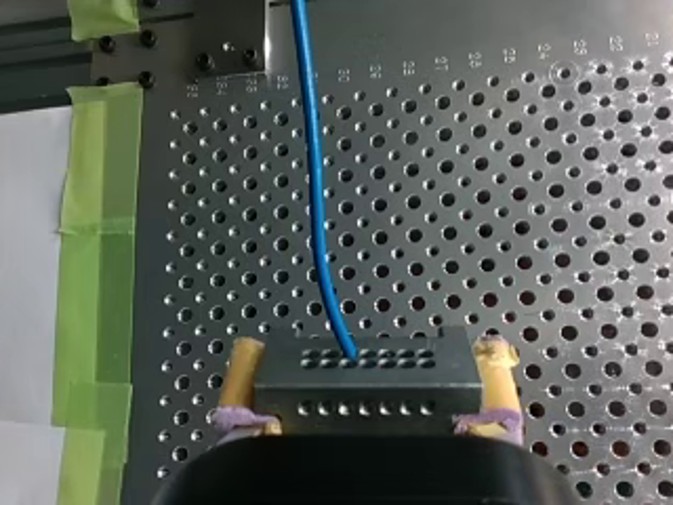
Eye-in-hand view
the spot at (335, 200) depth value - 379 mm
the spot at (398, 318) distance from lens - 358 mm
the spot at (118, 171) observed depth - 415 mm
